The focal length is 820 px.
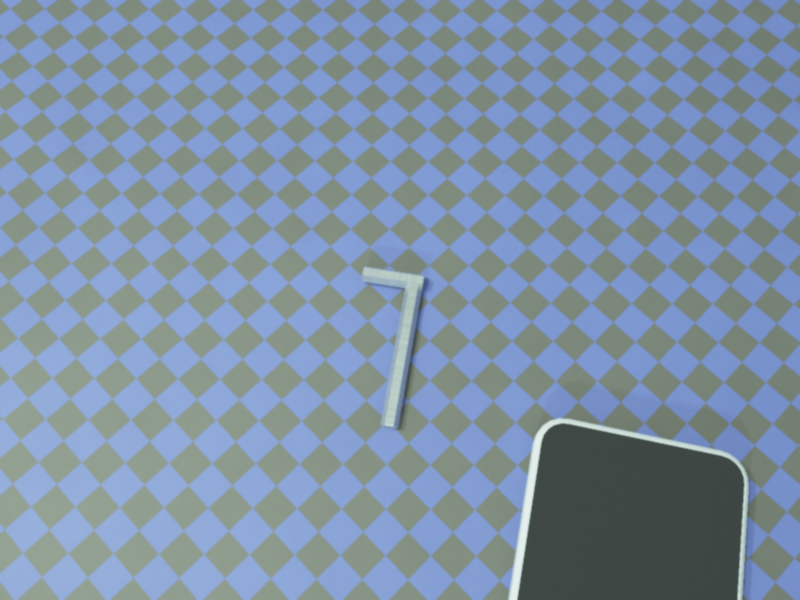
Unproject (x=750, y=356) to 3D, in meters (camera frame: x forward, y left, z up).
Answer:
(0.314, -0.134, -0.022)

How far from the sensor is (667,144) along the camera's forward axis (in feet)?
1.143

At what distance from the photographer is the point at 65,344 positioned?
316 mm

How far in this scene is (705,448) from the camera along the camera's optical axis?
11.57 inches

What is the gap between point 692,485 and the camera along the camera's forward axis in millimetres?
288

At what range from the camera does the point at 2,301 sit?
0.323 m

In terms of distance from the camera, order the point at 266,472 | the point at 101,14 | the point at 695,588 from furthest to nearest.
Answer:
the point at 101,14
the point at 266,472
the point at 695,588

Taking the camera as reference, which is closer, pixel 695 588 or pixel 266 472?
pixel 695 588

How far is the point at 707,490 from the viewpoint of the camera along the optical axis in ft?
0.943

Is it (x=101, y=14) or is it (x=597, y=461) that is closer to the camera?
(x=597, y=461)

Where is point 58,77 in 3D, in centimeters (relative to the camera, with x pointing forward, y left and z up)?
(36.1, 15.0, 9.8)

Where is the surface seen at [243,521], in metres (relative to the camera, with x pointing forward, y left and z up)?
(0.292, 0.056, -0.079)

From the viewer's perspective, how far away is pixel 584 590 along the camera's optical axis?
0.903 ft

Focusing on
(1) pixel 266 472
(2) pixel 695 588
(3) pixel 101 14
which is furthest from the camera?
(3) pixel 101 14

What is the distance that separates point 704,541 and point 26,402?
9.81 inches

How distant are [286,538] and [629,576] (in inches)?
4.66

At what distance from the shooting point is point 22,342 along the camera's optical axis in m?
0.316

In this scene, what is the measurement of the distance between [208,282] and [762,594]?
23.2 centimetres

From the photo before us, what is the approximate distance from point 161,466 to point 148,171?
12.4 centimetres

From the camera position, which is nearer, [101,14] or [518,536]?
[518,536]

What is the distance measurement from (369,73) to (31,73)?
149 mm

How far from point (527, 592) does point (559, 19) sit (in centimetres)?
24.7

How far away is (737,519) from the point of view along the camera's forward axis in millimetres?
284
